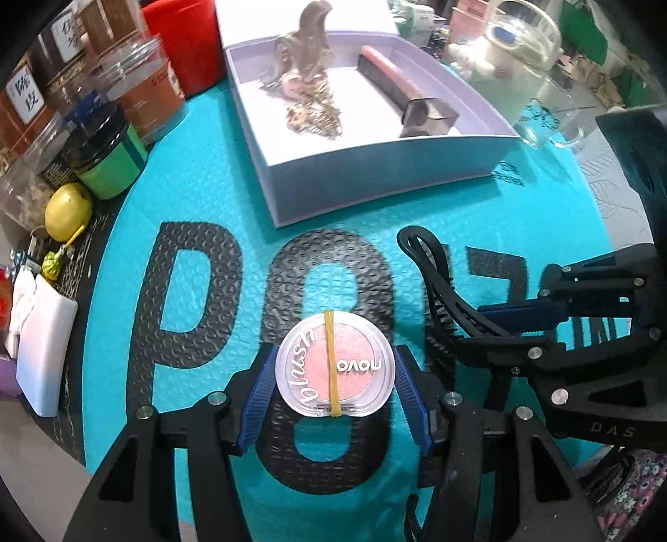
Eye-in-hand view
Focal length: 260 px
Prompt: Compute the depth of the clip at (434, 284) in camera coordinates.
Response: 12.1 centimetres

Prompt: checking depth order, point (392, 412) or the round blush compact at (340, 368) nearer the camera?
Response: the round blush compact at (340, 368)

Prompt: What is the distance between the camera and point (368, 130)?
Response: 20.6 centimetres

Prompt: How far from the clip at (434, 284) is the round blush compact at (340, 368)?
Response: 6.2 centimetres

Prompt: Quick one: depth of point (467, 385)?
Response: 14.5 centimetres

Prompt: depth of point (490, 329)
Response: 11.8 centimetres

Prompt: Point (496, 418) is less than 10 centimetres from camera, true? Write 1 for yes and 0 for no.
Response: 1

